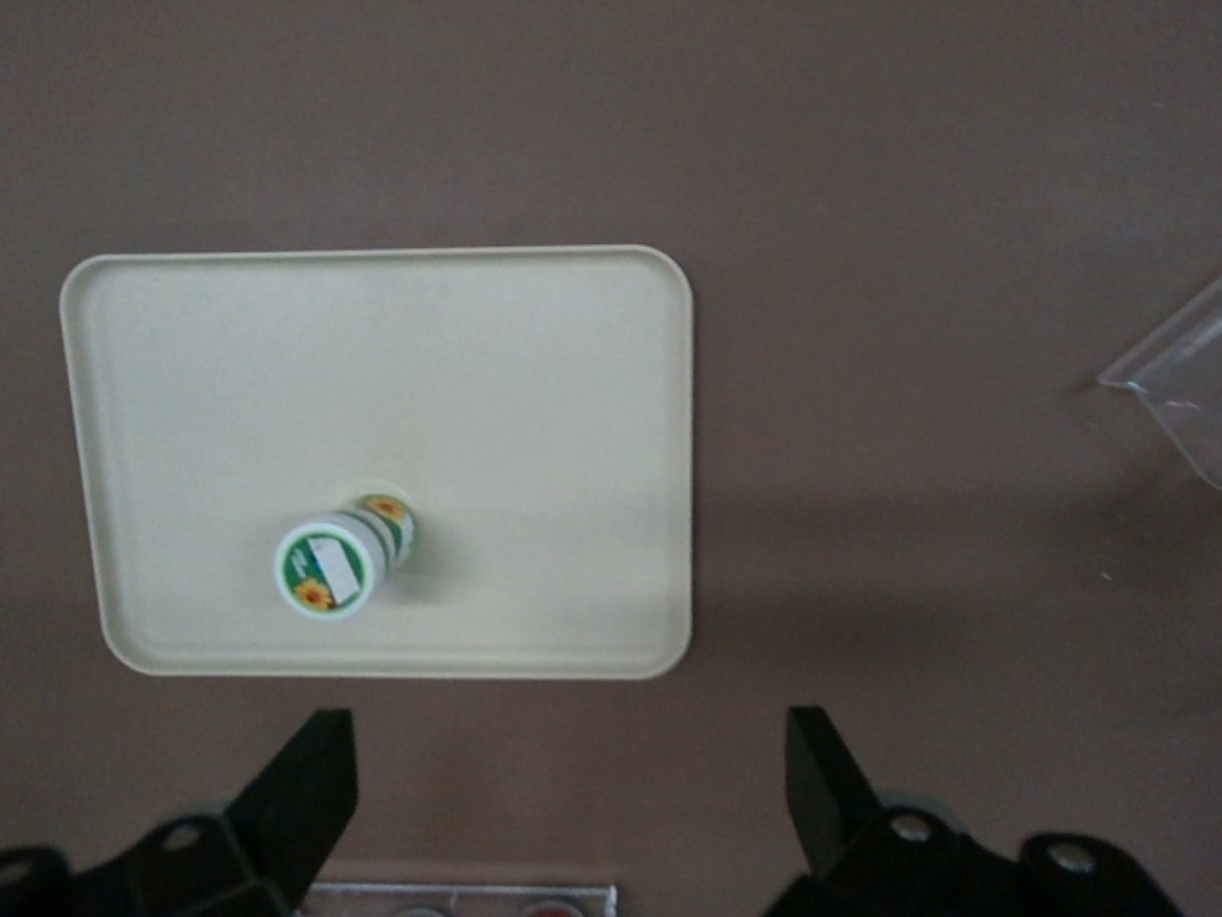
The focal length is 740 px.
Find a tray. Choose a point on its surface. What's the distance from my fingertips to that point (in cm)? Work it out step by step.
Where the fingertips would meet: pixel (573, 712), depth: about 15.5 cm
Tray: pixel (503, 386), depth: about 45.1 cm
Ahead = object depth - fingertip depth = 45.1 - 15.5 = 29.6 cm
Right of the fingertips: about -6.2 cm
Down from the fingertips: about -9.8 cm
Straight-line distance = sqrt(ahead^2 + right^2 + down^2) = sqrt(29.6^2 + (-6.2)^2 + (-9.8)^2) = 31.8 cm
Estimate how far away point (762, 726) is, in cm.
48.4
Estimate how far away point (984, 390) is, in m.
0.444
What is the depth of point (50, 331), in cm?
45.5
